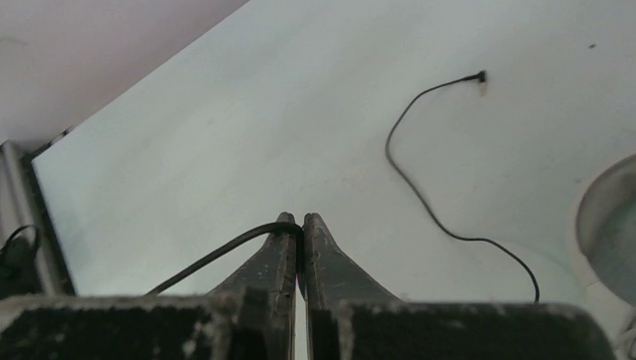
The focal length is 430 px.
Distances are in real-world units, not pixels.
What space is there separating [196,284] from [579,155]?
0.390 meters

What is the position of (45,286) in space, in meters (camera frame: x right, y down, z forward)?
(-0.318, 0.124, 0.490)

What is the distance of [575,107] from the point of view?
427 mm

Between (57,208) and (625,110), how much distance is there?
656 mm

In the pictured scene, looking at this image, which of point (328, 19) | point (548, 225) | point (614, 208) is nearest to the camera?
point (614, 208)

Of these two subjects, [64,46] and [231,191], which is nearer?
[231,191]

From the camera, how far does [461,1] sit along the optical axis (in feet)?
1.775

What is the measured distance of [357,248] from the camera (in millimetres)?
415

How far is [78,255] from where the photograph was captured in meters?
0.503

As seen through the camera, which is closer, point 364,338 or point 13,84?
point 364,338

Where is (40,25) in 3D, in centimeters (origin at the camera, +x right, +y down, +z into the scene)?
(-39.3, -21.8, 58.6)

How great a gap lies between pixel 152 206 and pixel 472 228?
0.356 meters

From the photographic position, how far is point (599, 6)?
480mm

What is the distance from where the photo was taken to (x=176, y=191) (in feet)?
1.680

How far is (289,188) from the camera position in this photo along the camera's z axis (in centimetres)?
47.1

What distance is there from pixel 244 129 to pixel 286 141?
6.3 cm

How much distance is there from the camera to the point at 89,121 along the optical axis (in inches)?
24.63

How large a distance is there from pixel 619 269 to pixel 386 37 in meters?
0.353

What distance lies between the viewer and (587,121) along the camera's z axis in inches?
16.41

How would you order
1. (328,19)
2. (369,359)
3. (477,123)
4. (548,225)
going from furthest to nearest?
(328,19) → (477,123) → (548,225) → (369,359)

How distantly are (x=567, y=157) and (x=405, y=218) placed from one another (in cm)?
15.8

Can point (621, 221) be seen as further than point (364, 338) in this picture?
Yes

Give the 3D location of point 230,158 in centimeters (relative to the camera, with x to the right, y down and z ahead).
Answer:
(-10.6, -2.5, 51.5)
